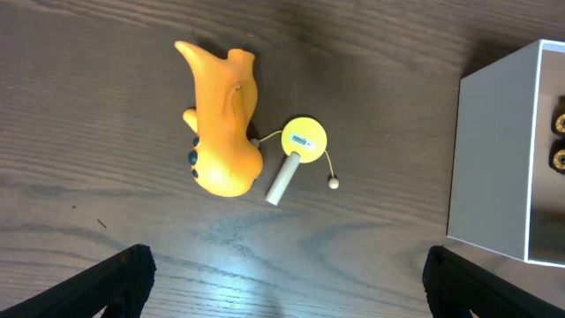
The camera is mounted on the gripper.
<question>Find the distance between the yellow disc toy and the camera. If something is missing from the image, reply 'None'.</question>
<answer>about 312mm</answer>
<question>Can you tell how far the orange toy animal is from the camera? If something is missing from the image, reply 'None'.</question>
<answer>about 253mm</answer>
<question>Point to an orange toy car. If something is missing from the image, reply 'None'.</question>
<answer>None</answer>
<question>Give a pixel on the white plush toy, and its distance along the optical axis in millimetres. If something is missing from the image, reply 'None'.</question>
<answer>None</answer>
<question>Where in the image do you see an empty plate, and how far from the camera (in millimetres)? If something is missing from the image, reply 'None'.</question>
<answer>None</answer>
